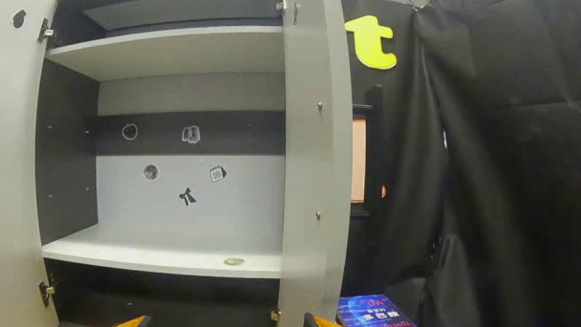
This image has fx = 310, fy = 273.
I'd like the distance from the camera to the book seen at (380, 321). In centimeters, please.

64.6 cm

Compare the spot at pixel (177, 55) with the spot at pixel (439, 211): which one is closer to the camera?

the spot at pixel (177, 55)

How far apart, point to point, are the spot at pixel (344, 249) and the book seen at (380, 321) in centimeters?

58.8 cm

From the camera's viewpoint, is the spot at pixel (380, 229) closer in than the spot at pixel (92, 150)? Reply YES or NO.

NO

